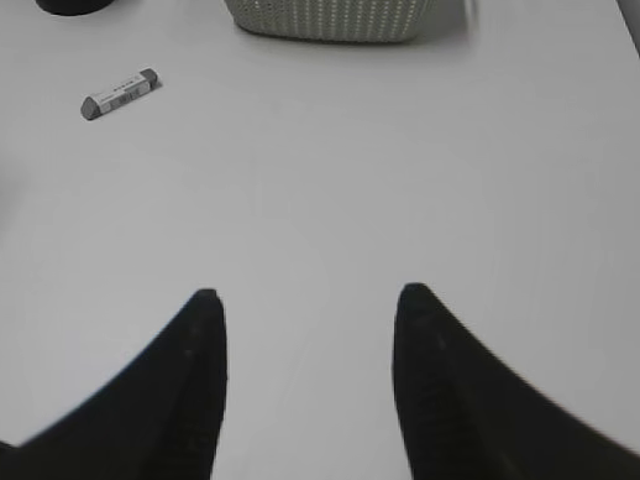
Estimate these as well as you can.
Prompt: Estimate the camera's range to the surface at (461, 246).
a: 0.405 m
b: 0.805 m
c: 1.598 m
Response: a

Prompt: What's the z-distance of the surface at (308, 36) from the camera?
a: 0.529 m
b: 0.311 m
c: 0.183 m
Response: a

Prompt: Which sits in front relative to the camera, the surface at (531, 88) or the surface at (567, 368)?
a: the surface at (531, 88)
b: the surface at (567, 368)
Response: b

Prompt: Depth to the surface at (344, 135), please.
a: 0.808 m
b: 1.409 m
c: 0.266 m
d: 0.464 m
Response: d

Prompt: What distance is there between the surface at (344, 135) and the surface at (308, 36)?
a: 0.122 m
b: 0.062 m
Response: a

Prompt: Say the depth of the surface at (147, 109).
a: 0.869 m
b: 0.257 m
c: 0.473 m
d: 1.597 m
Response: c

